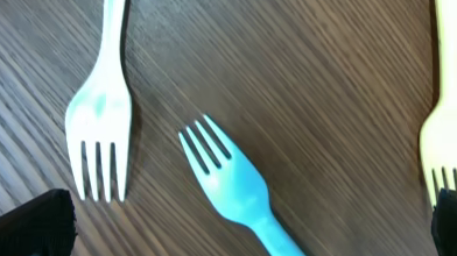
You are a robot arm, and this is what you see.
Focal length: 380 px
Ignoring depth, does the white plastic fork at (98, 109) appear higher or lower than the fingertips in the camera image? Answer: higher
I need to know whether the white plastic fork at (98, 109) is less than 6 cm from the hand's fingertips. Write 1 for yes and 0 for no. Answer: 0
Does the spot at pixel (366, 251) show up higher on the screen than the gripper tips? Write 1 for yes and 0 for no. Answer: 0
